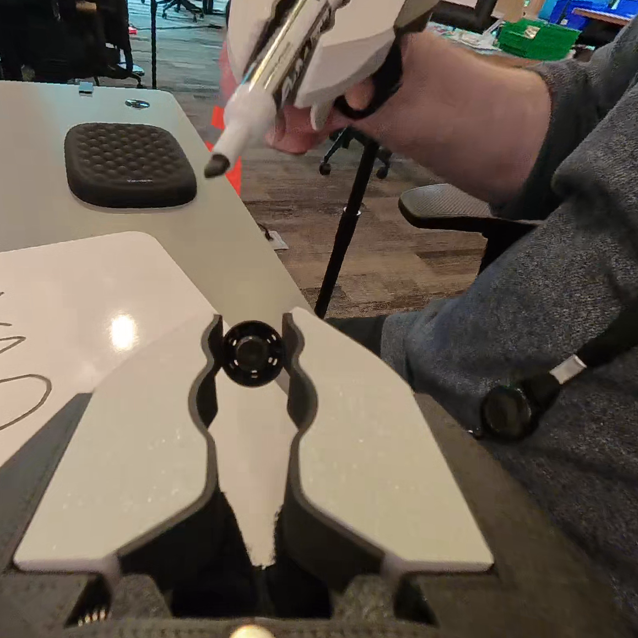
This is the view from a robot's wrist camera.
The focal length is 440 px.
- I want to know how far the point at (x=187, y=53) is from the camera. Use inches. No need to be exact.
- It's roughly 168 inches from the lens.
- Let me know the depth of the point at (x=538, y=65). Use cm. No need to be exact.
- Approximately 39 centimeters.
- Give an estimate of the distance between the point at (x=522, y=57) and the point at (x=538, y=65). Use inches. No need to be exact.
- About 98 inches, straight-line.
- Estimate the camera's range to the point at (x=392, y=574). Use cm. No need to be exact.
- Estimated at 6 centimeters.
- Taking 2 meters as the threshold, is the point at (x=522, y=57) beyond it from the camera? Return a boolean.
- True
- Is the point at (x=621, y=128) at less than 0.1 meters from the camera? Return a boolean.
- False
